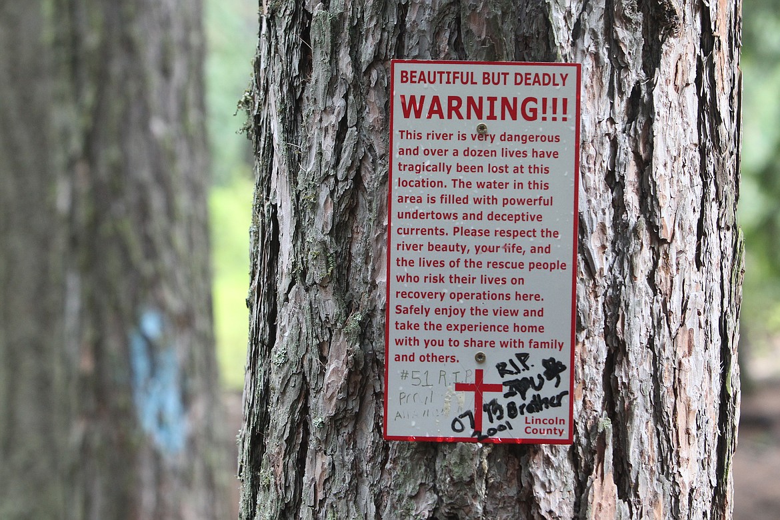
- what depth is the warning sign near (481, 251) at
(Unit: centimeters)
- about 93.1 centimeters
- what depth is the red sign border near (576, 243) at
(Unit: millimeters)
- about 929 millimeters
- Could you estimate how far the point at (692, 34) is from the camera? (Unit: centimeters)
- about 96.2 centimeters
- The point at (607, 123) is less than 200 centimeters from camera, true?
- yes
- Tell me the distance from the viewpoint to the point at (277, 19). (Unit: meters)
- about 0.997 meters
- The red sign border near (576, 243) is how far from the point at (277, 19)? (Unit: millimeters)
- about 367 millimeters
